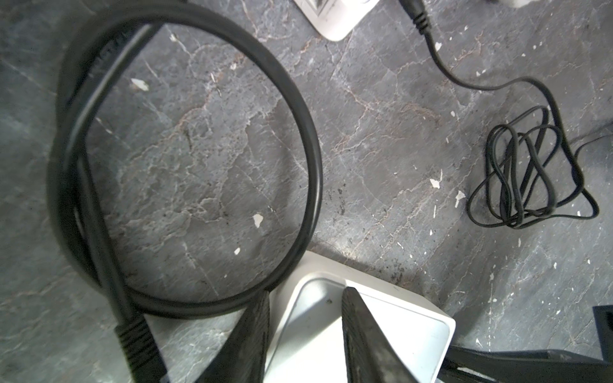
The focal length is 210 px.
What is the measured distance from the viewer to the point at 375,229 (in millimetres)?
125

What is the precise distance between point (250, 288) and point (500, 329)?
8.18 inches

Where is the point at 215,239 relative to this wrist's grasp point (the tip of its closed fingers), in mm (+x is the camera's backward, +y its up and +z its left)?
(-3, 26, 40)

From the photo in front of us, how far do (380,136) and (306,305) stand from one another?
0.089 m

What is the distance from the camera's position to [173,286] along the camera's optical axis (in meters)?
0.093

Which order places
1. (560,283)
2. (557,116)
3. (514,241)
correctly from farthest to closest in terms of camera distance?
(560,283) > (514,241) > (557,116)

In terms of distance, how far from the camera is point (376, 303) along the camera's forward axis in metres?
0.101

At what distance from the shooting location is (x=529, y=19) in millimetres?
150

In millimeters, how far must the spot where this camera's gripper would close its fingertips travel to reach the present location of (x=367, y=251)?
50

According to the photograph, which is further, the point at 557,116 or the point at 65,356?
the point at 557,116

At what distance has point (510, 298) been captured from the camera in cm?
17.4

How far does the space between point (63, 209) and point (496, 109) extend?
0.764 ft

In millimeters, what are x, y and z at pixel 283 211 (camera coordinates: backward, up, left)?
(-106, -14, 11)

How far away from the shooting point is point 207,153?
0.304ft

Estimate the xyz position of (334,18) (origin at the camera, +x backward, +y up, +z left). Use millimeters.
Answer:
(-89, 63, -12)

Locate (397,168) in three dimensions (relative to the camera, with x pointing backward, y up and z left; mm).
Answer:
(-126, 7, -54)

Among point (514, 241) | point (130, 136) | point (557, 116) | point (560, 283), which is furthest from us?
point (560, 283)

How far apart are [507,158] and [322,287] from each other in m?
0.143

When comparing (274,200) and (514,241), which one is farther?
(514,241)

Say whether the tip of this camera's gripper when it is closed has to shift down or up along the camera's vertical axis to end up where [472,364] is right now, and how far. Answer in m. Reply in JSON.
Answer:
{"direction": "down", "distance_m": 0.049}

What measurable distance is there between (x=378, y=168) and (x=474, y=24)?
10.8cm

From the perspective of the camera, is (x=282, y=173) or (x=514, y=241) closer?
(x=282, y=173)

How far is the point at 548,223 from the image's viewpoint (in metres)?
0.182

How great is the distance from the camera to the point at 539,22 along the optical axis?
0.154 metres

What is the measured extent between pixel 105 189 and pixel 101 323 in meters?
0.051

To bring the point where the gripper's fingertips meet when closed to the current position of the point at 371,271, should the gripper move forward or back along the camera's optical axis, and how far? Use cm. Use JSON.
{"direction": "forward", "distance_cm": 3.3}

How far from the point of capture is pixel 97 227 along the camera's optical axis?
0.076 m
